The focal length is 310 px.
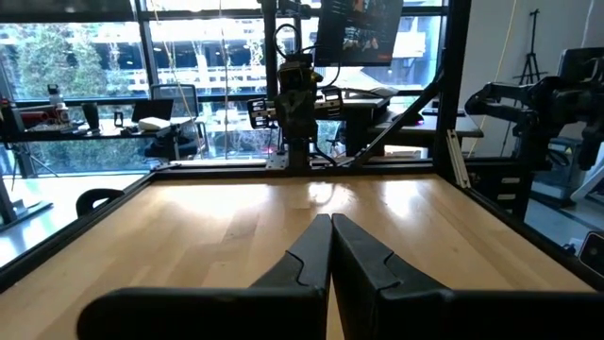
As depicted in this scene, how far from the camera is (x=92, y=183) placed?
127.03 inches

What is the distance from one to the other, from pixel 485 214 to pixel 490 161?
0.299 metres

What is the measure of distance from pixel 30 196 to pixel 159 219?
11.049ft

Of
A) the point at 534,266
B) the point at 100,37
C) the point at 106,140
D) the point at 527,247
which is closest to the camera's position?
the point at 534,266

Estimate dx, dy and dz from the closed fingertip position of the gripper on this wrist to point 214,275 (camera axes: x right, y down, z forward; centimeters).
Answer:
(-12.7, 11.3, 28.6)

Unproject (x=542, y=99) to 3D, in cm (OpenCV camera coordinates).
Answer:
(53.5, -16.5, 68.1)

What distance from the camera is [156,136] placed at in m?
1.945

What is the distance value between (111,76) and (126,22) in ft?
1.901

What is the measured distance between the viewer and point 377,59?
52.39 inches

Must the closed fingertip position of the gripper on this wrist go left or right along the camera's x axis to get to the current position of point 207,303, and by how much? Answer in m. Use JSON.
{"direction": "left", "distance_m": 0.021}

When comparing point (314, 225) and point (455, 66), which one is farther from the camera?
point (455, 66)

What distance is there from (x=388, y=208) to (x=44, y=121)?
2420 millimetres

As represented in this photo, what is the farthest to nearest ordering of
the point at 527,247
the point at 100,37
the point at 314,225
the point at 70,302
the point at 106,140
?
1. the point at 100,37
2. the point at 106,140
3. the point at 527,247
4. the point at 70,302
5. the point at 314,225

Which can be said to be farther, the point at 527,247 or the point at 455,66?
the point at 455,66

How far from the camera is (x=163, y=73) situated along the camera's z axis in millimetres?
3266

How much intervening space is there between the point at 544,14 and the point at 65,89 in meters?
4.831

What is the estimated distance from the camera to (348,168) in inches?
30.05

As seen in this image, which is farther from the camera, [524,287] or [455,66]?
[455,66]

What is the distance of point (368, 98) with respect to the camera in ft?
3.675

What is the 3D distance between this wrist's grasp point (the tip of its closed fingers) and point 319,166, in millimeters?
669

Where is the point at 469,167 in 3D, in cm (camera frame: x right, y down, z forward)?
(41.3, -1.4, 76.2)

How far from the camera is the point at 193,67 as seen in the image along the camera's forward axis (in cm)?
328.1

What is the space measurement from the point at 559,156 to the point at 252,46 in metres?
3.078

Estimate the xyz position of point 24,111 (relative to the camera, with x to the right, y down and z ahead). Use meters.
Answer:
(-1.792, -0.391, 1.934)

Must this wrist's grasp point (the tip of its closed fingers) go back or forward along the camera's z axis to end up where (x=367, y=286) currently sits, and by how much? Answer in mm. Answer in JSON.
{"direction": "back", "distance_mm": 48}

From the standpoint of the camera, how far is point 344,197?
63.1 centimetres

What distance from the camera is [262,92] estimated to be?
3424 millimetres
